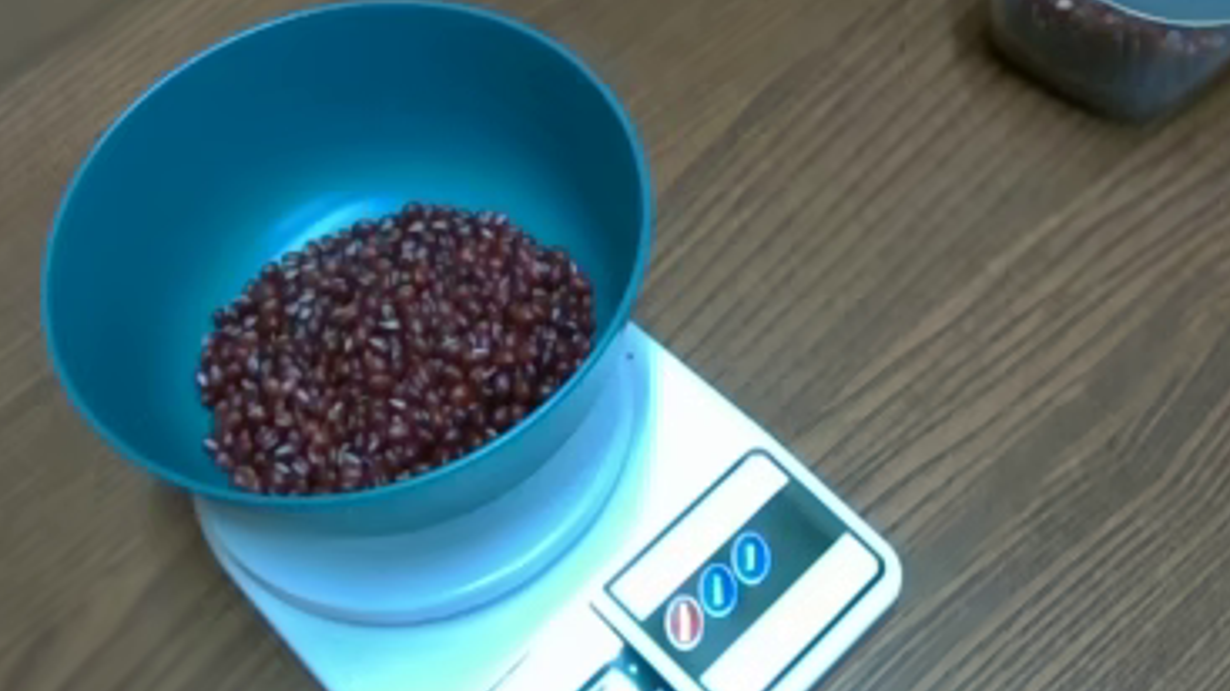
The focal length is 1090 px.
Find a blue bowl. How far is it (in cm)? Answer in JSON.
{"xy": [370, 105], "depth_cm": 35.4}
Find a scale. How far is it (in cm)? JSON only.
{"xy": [564, 645], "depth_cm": 32.1}
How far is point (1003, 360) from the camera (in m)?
0.373
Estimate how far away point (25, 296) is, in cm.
42.9
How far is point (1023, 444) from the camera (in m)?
0.358
